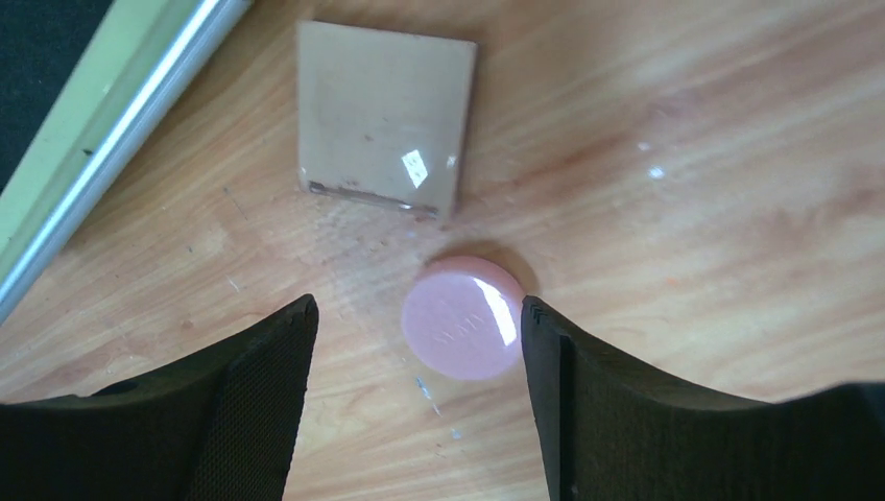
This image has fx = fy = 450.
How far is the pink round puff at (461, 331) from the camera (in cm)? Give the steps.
Real size ≈ 5.5 cm
Opposite edges: (458, 379), (467, 256)
Apparent size = √((467 - 458)² + (379 - 256)²) = 123 px
Depth = focal length · real size / apparent size = 450 · 5.5 / 123 = 20.1 cm
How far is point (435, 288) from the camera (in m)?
0.183
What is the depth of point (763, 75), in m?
0.140
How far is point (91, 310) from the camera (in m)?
0.278
